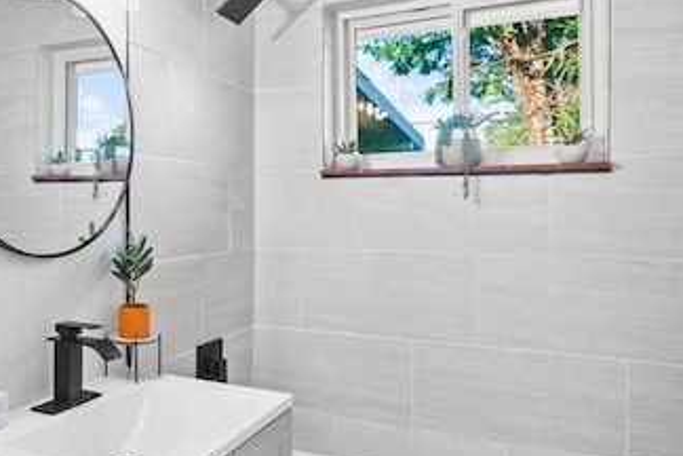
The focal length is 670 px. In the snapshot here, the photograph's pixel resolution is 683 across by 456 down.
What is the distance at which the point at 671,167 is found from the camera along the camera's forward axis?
2.23 meters

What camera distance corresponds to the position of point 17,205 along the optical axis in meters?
1.38

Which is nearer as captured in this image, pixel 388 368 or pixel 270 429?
pixel 270 429

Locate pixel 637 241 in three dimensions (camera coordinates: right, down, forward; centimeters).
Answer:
(88, 4, 227)

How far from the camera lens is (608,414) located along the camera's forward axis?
91.3 inches

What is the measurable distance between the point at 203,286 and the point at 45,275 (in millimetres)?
780

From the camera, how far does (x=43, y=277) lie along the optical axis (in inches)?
58.1

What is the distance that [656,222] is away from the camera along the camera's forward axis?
2250 millimetres

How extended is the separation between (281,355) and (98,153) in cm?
126

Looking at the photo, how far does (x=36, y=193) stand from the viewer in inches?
56.6

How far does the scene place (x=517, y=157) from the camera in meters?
2.45

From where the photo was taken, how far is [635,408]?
229 centimetres

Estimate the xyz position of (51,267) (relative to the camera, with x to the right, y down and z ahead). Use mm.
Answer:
(-694, 95, 1502)

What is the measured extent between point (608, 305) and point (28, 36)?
6.18ft

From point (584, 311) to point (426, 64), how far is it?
40.0 inches

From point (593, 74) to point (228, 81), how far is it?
1221 millimetres

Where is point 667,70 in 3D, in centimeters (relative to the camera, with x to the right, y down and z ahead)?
(95, -48, 222)

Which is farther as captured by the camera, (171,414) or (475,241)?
(475,241)

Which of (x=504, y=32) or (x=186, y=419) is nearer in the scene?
(x=186, y=419)

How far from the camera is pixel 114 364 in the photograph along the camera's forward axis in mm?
1764

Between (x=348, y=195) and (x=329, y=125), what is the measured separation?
0.29m
